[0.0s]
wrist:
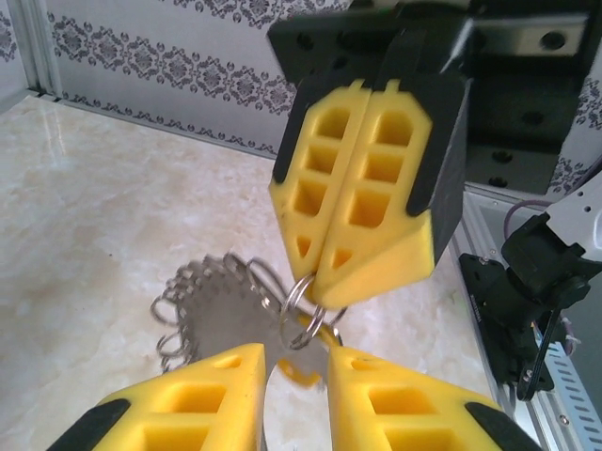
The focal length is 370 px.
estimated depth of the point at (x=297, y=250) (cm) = 11.0
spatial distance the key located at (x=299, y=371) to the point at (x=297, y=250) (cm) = 4.4
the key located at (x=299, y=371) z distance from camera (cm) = 12.3
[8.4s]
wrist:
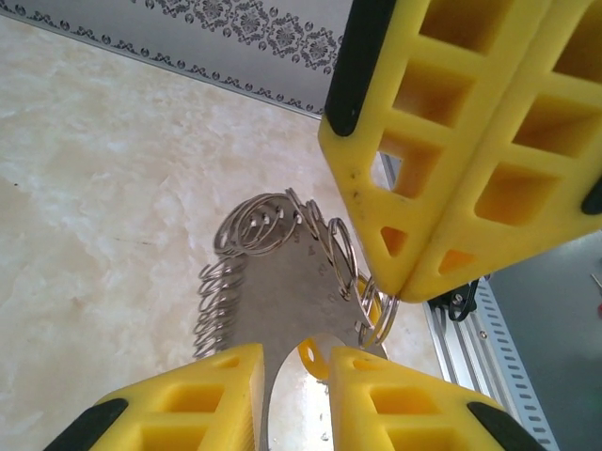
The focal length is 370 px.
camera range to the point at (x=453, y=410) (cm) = 6.2
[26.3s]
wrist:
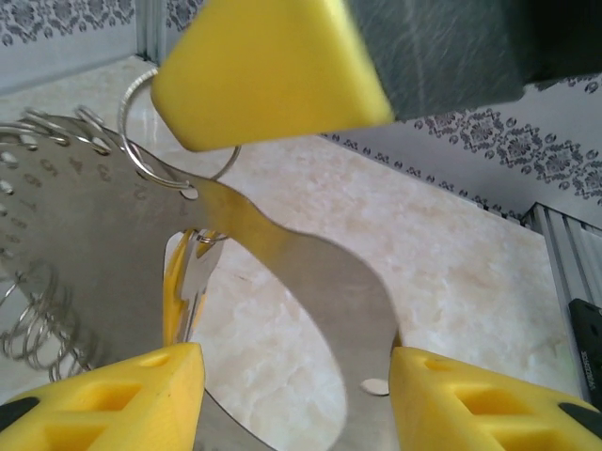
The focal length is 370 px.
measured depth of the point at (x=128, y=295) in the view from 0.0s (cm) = 38.4
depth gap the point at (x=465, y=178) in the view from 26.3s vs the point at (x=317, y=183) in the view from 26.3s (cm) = 13.4
